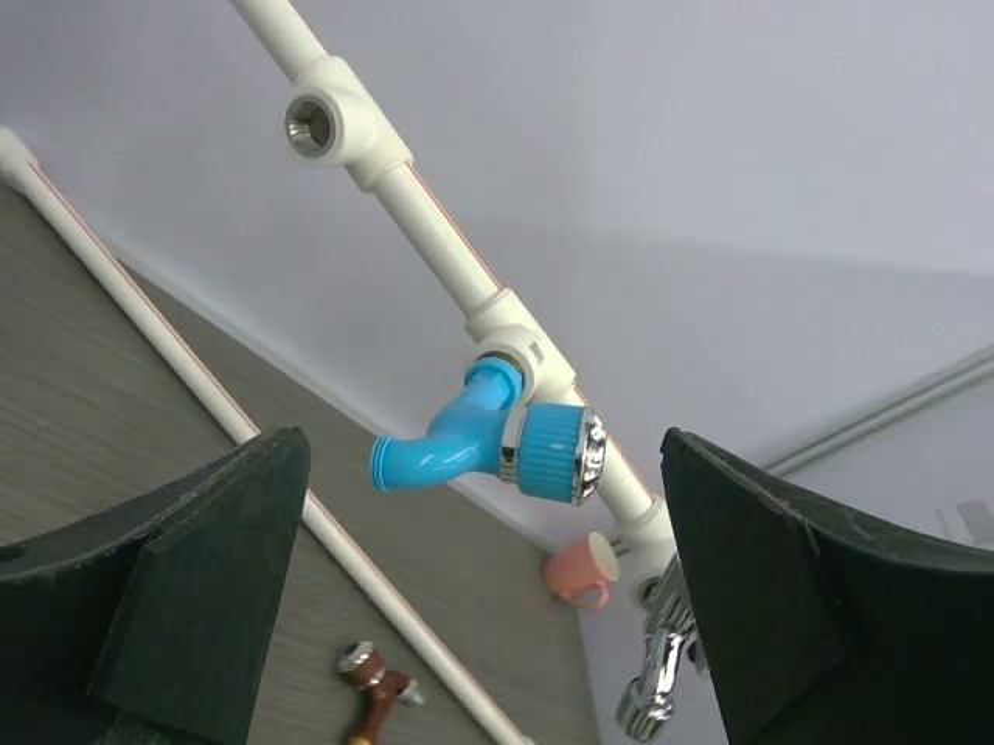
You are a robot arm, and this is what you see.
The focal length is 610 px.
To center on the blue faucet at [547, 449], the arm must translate right.
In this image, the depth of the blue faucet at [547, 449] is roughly 22 centimetres.
